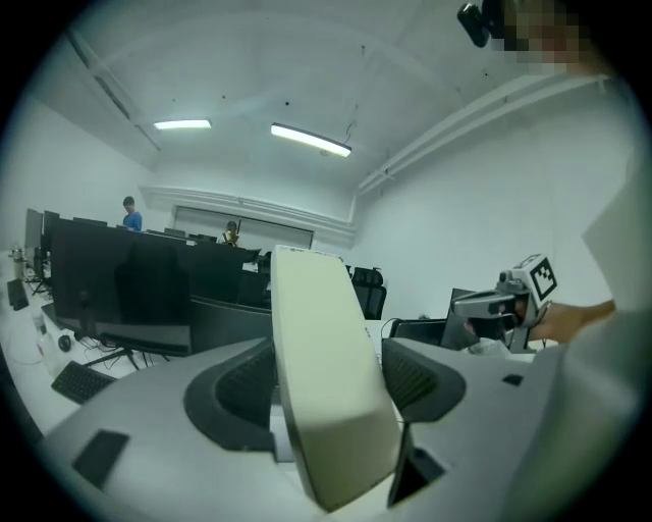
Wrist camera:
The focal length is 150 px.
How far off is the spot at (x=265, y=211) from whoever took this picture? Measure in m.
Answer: 3.25 m.
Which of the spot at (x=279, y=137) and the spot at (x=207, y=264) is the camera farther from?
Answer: The spot at (x=279, y=137).
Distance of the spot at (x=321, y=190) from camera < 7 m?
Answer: Yes.
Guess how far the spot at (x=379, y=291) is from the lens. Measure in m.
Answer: 1.54 m.
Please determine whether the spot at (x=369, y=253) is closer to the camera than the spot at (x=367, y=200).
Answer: Yes.
